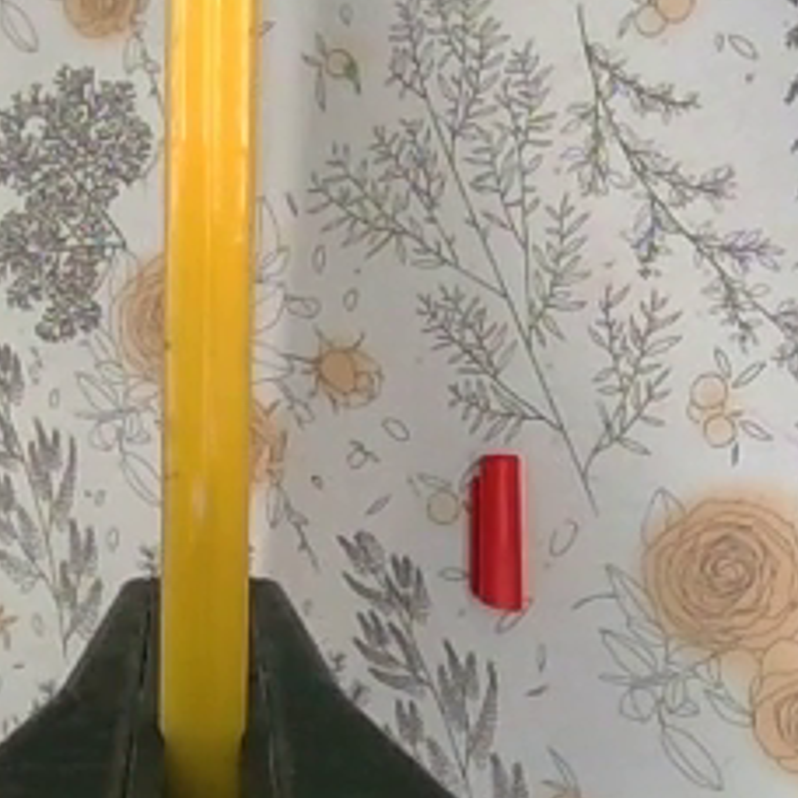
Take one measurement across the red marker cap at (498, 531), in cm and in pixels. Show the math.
Actual size: about 4.1 cm
Edges: (498, 456), (498, 610)
Apparent size = 610 - 456 = 154 px
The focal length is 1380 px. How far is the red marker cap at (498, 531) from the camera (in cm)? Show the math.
Depth = focal length * actual size / apparent size = 1380 * 4.1 / 154 = 36.7 cm
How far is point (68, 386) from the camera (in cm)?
42.5
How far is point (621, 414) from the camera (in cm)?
36.8
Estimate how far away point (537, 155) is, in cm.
37.9
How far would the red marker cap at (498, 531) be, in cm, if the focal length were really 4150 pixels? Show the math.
Depth = focal length * actual size / apparent size = 4150 * 4.1 / 154 = 110.5 cm
